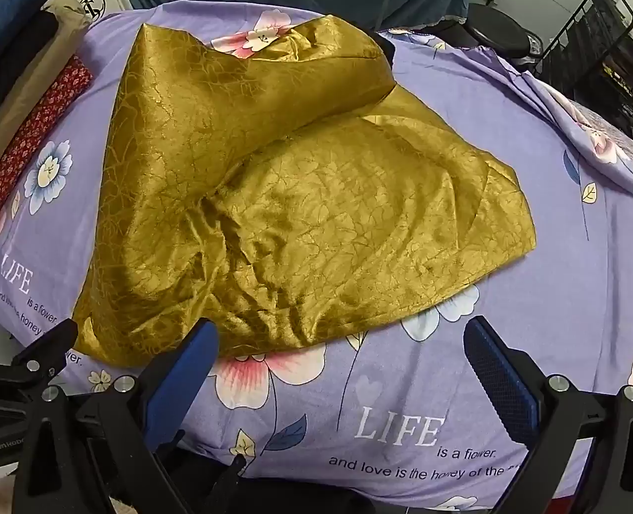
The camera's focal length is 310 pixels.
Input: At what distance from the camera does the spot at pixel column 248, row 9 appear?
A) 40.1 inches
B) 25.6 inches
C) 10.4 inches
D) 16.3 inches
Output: D
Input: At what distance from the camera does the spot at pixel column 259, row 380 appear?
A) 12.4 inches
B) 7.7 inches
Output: A
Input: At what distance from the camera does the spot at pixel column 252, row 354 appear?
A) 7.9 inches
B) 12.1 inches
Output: B
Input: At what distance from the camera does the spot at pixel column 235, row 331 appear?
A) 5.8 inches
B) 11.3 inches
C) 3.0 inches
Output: B
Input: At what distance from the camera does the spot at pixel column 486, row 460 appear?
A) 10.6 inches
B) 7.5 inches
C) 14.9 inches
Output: A
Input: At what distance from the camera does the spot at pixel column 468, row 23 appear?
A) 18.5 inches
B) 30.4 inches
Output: B
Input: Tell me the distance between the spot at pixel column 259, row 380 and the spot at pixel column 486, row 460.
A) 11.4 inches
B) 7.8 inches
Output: A
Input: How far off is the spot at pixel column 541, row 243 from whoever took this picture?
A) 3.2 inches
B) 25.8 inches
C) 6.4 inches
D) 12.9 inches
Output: D
